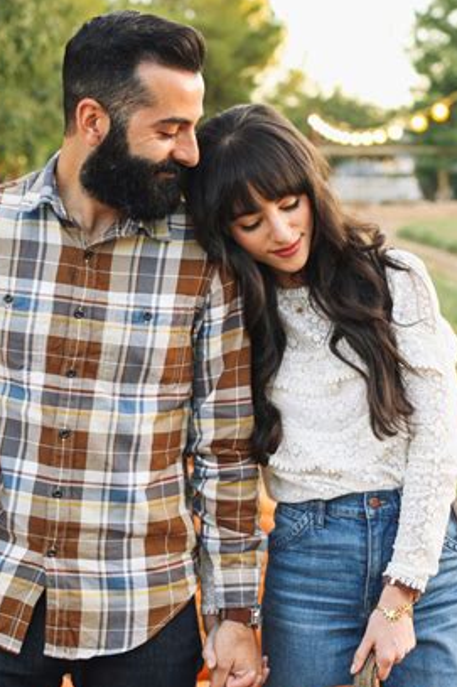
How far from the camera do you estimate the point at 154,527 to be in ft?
7.23

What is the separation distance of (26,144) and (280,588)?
59.3 feet

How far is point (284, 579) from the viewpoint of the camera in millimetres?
2335

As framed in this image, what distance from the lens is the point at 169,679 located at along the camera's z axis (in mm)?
2220

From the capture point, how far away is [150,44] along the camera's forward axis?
2101 millimetres

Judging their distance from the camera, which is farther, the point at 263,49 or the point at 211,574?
the point at 263,49

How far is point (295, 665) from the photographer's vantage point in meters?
2.30

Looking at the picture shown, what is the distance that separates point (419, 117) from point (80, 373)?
27.2 metres

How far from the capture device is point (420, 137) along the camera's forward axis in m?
57.1

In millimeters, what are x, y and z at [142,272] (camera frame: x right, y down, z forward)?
(-176, -145, 2215)

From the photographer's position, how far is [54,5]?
45.8 feet

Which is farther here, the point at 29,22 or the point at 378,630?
the point at 29,22

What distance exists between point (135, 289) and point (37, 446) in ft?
1.22

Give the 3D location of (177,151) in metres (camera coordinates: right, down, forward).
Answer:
(-0.10, -0.38, 2.14)

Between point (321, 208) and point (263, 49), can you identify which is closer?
point (321, 208)

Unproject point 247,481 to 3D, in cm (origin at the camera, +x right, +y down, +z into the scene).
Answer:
(4, 29, 230)

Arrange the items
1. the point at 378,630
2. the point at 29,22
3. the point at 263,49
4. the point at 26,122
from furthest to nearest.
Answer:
the point at 263,49, the point at 26,122, the point at 29,22, the point at 378,630

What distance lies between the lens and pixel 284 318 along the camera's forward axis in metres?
2.33

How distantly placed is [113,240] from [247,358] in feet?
1.22

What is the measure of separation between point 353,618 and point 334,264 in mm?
738

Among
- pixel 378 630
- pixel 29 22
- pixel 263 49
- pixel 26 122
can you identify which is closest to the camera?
pixel 378 630

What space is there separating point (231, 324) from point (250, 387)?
14cm

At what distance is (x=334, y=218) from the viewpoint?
7.49 feet
